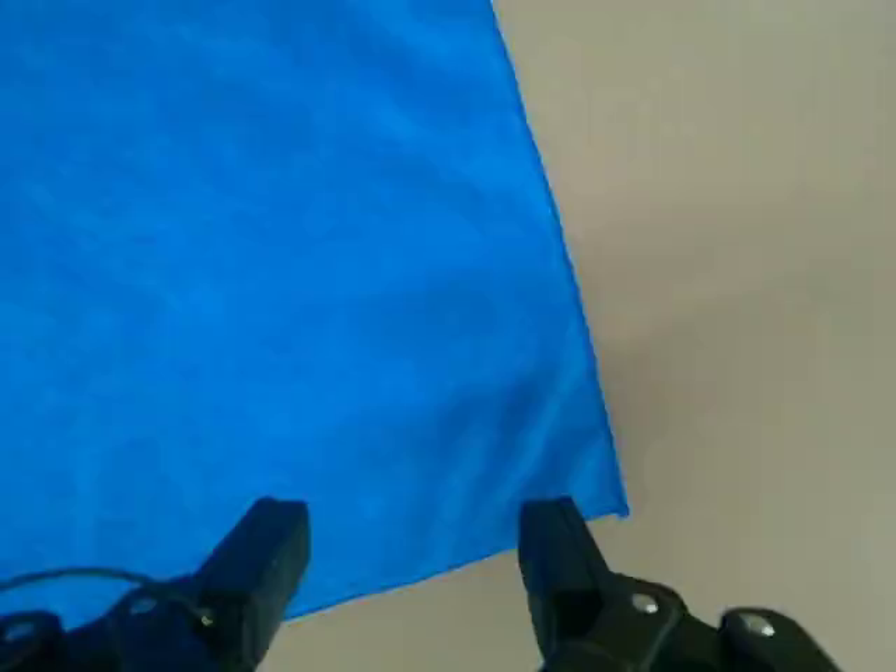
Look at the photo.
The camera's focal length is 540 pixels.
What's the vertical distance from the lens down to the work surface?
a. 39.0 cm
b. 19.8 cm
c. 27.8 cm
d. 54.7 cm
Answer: c
